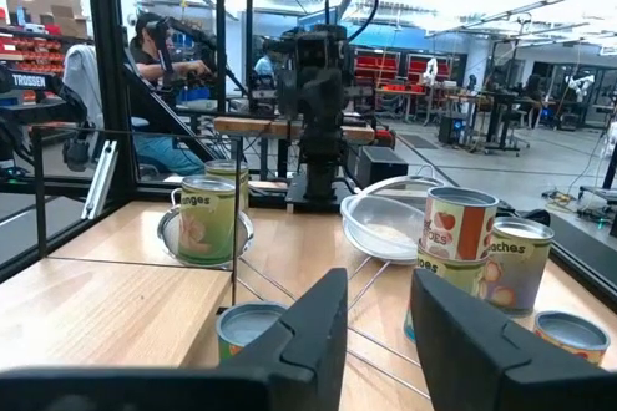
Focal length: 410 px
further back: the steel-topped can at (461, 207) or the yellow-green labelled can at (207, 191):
the yellow-green labelled can
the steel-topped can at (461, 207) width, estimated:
6 cm
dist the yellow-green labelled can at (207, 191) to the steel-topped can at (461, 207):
28 cm
